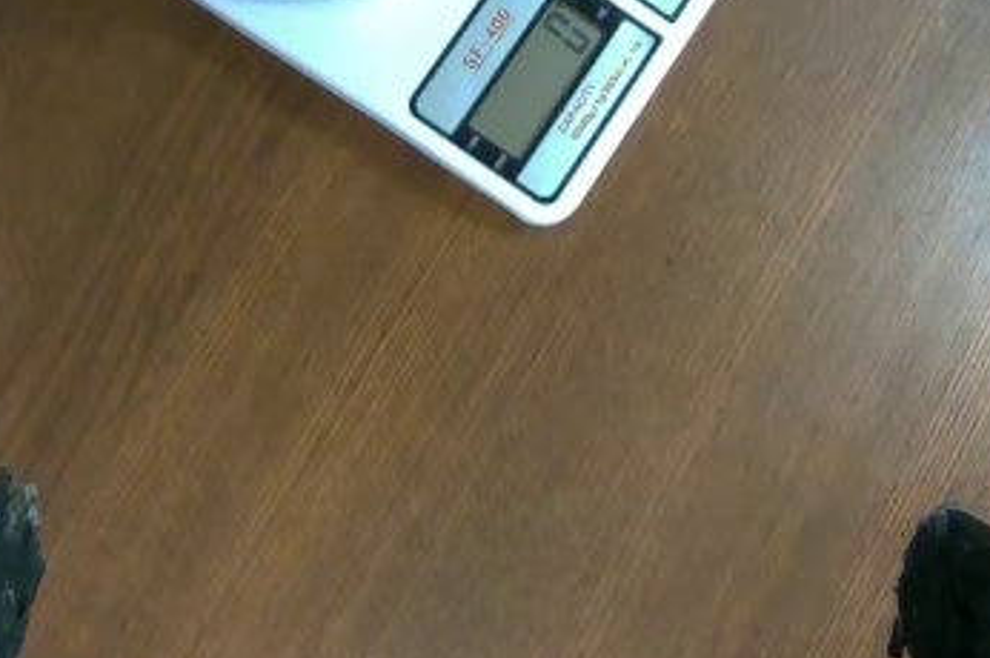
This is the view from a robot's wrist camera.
Question: tcp to the scale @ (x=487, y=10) along the approach axis, how far
Use metres. No need to be exact. Answer in JSON.
Answer: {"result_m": 0.23}

